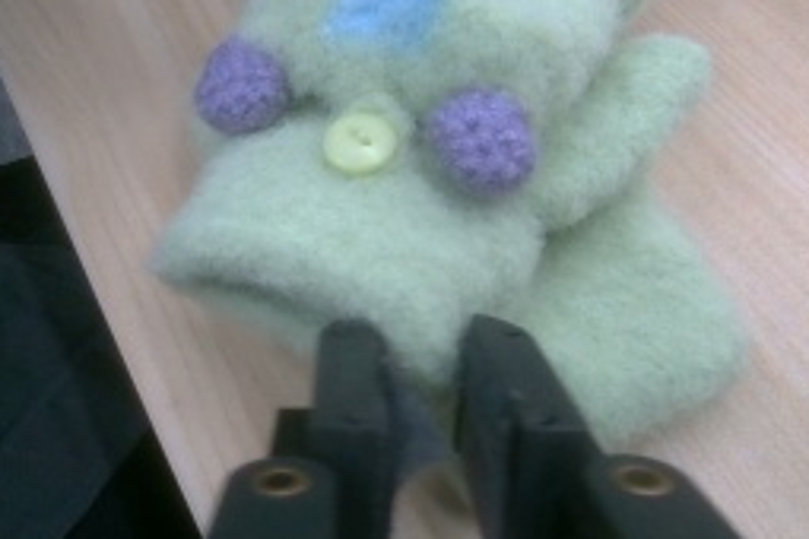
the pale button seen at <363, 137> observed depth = 111 mm.
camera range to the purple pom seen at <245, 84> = 117 mm.
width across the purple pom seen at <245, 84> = 16 mm.
